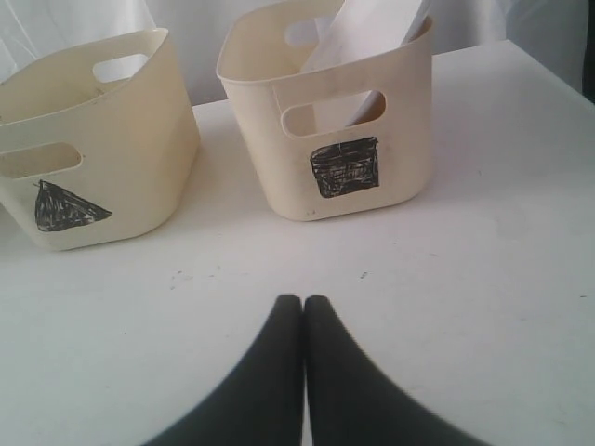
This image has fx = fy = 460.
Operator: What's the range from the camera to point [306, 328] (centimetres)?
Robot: About 9.7 centimeters
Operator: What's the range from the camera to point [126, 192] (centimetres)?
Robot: About 44.6 centimeters
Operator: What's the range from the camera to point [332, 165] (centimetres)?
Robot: About 39.4 centimeters
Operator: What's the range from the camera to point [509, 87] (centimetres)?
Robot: About 58.8 centimeters
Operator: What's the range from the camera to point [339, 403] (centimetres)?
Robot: About 7.0 centimeters
